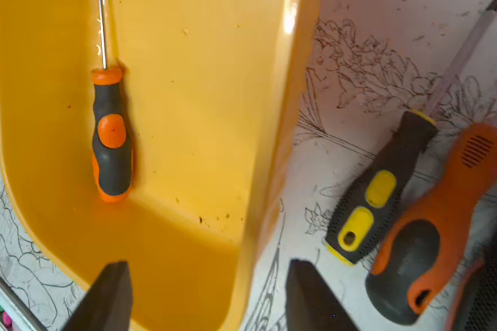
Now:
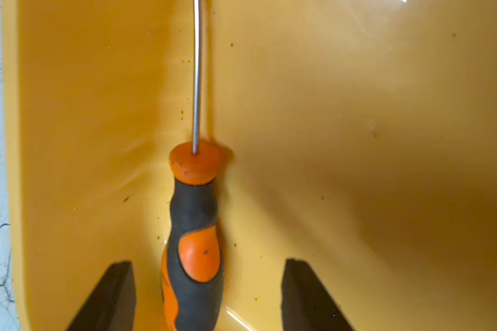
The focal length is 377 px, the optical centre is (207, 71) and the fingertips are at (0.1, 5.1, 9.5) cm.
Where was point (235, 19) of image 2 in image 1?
out of view
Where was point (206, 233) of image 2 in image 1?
[113, 117]
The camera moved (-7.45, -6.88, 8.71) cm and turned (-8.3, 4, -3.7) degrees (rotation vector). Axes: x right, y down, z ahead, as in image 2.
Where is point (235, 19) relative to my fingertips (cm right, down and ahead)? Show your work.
In image 1: out of view, so can't triangulate
Depth ≈ 12.8 cm
Right of the camera = (x - centre x) * depth / focal length = (235 - 207) * 12.8 / 377 = 1.0 cm
Down from the camera = (y - centre y) * depth / focal length = (19 - 71) * 12.8 / 377 = -1.8 cm
Offset = (right, down, depth) - fingertips = (1.0, -1.8, 12.8) - (0.1, 5.1, 9.5) = (0.9, -6.9, 3.3) cm
Between the fingers? no
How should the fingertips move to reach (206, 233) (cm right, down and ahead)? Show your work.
In image 1: (113, 117)
Lens distortion: small
Without the rotation = (113, 117) rotated by (8.3, -4, 3.7) degrees = (84, 55)
Disparity in y = 55 - 233 = -178 px
Pixels from centre = 55 - 71 = -16 px
Depth = (focal length * move down - pixels from centre * move ahead) / disparity = (377 * (-6.88) - (-16) * 8.71) / (-178) = (-2593.76 - (-139.36)) / (-178) = -2454.4 / (-178) = 13.8 cm
Right of the camera ≈ 0.0 cm
Down from the camera ≈ 5.5 cm
Offset = (right, down, depth) - fingertips = (0.0, 5.5, 13.8) - (0.1, 5.1, 9.5) = (-0.1, 0.4, 4.3) cm
Between the fingers? no
